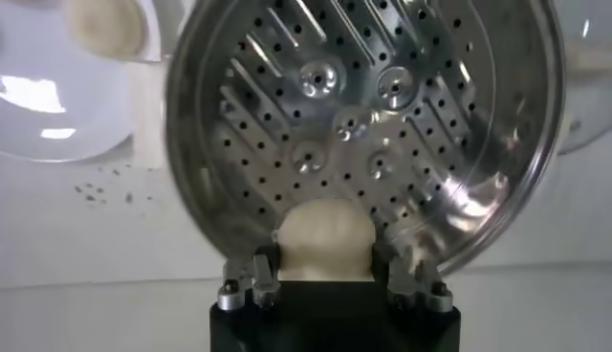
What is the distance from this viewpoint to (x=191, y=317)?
1.479 feet

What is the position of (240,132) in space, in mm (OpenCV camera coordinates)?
(-65, -44, 298)

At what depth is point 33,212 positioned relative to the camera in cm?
45.3

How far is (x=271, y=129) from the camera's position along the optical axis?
0.298 meters

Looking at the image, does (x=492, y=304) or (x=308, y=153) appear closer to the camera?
(x=308, y=153)

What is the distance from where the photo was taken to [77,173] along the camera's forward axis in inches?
17.24

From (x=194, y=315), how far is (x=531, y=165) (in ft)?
1.482

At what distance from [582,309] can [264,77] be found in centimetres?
61.1

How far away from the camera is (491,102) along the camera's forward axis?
0.302 m

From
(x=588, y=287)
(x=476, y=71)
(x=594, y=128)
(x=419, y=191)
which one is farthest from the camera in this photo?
(x=588, y=287)

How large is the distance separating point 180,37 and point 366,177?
206 mm

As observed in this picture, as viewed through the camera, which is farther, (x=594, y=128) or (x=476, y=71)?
(x=594, y=128)

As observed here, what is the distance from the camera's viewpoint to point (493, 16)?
0.259 m

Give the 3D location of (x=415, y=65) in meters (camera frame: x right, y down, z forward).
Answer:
(0.096, -0.103, 0.285)

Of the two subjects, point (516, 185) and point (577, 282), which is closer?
point (516, 185)

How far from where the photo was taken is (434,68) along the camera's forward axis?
28.8 cm

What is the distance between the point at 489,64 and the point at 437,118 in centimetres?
6.4

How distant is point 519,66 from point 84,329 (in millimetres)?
580

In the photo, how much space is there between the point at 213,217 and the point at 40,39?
32.7 centimetres

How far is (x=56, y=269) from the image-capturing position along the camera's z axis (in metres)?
0.491

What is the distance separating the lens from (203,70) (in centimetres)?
25.2

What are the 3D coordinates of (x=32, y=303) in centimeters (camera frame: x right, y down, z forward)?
(-40.5, 18.1, 46.1)

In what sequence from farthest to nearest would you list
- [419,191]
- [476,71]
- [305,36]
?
[419,191] → [476,71] → [305,36]
